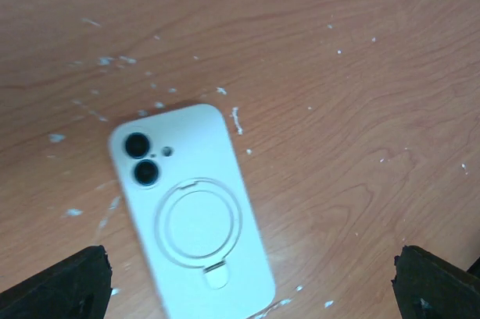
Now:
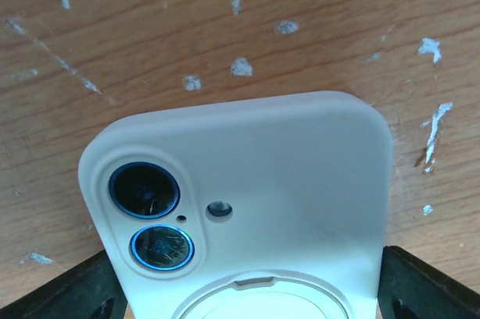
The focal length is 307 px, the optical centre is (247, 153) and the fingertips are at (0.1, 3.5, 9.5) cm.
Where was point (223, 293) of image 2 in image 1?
[176, 193]
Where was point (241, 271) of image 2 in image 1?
[181, 180]
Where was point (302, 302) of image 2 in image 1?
[212, 195]
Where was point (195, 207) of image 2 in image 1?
[158, 149]
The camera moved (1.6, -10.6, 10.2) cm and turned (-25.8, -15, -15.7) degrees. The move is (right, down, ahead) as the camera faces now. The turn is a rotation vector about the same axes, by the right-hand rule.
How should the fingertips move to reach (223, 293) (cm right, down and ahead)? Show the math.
Same point in image 1: (176, 193)
Lens distortion: small
Without the rotation = (176, 193) rotated by (25.8, 15, 15.7) degrees = (268, 42)
Shift in y = 42 - 293 = -251 px
Pixels from centre = 42 - 153 = -111 px
Depth = (focal length × move down - pixels from centre × move ahead) / shift = (307 × (-10.6) - (-111) × 10.2) / (-251) = (-3254.2 - (-1132.2)) / (-251) = -2122 / (-251) = 8.5 cm
Right of the camera = (x - centre x) × depth / focal length = (223 - 247) × 8.5 / 307 = -0.7 cm
Down from the camera = (y - centre y) × depth / focal length = (293 - 153) × 8.5 / 307 = 3.9 cm
From the fingertips = (right, down, depth) - fingertips = (-0.7, 3.9, 8.5) - (0.1, 3.5, 9.5) = (-0.8, 0.4, -1.0) cm
If I closed now, would that point be between the fingertips? yes
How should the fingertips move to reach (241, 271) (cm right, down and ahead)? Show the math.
Same point in image 1: (181, 180)
Lens distortion: small
Without the rotation = (181, 180) rotated by (25.8, 15, 15.7) degrees = (276, 30)
Shift in y = 30 - 271 = -241 px
Pixels from centre = 30 - 153 = -123 px
Depth = (focal length × move down - pixels from centre × move ahead) / shift = (307 × (-10.6) - (-123) × 10.2) / (-241) = (-3254.2 - (-1254.6)) / (-241) = -1999.6 / (-241) = 8.3 cm
Right of the camera = (x - centre x) × depth / focal length = (241 - 247) × 8.3 / 307 = -0.2 cm
Down from the camera = (y - centre y) × depth / focal length = (271 - 153) × 8.3 / 307 = 3.2 cm
From the fingertips = (right, down, depth) - fingertips = (-0.2, 3.2, 8.3) - (0.1, 3.5, 9.5) = (-0.3, -0.3, -1.2) cm
If I closed now, would that point be between the fingertips? yes
